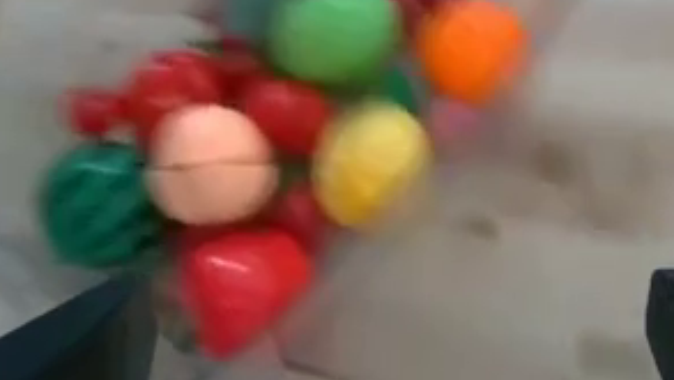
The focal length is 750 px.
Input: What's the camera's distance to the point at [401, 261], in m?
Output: 0.358
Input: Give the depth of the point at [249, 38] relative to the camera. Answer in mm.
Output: 364
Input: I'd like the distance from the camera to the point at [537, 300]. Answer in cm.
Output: 34.1
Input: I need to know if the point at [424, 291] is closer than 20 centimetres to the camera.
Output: no
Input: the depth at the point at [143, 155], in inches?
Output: 13.7
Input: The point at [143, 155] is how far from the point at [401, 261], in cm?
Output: 13.0
